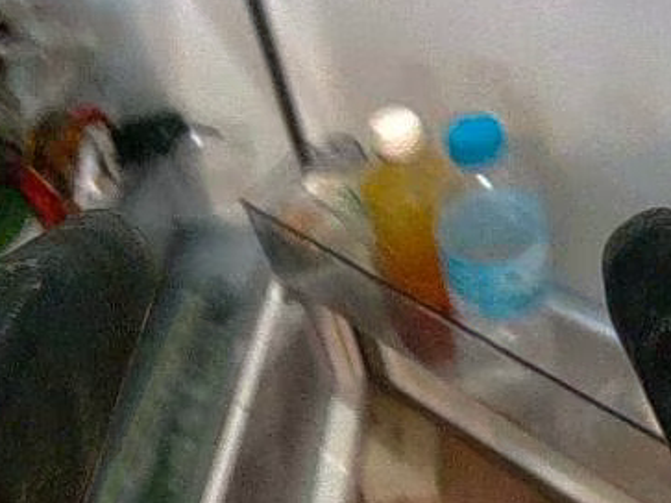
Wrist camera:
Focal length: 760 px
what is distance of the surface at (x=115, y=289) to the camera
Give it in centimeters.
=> 9.0 cm
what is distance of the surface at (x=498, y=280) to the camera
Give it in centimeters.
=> 43.3 cm
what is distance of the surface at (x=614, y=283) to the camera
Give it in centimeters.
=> 10.1 cm
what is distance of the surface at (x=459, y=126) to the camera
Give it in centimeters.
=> 39.9 cm
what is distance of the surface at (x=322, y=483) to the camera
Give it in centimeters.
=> 86.9 cm
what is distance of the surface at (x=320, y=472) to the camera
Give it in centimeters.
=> 87.6 cm
